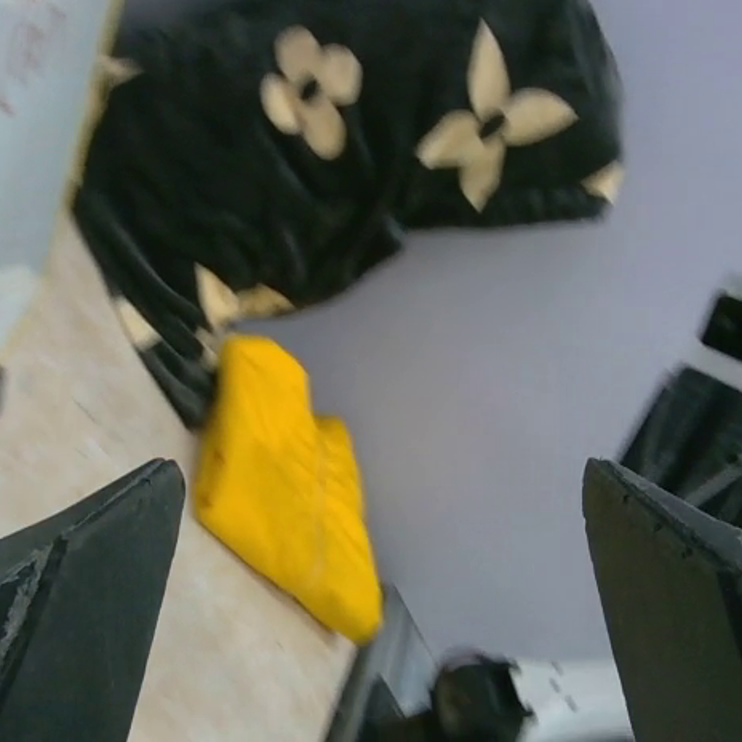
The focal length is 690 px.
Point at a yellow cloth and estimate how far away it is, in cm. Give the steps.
Pixel: (275, 483)
Edges: (248, 337), (296, 598)
Span in the image = sqrt((296 - 248)**2 + (598 - 337)**2) = 265 px
True span ~ 27.2 cm
Depth = focal length * true span / span in the image = 690 * 27.2 / 265 = 70.8 cm
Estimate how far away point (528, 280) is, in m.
0.879
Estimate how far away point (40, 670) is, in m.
0.086
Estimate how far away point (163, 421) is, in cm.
60.2
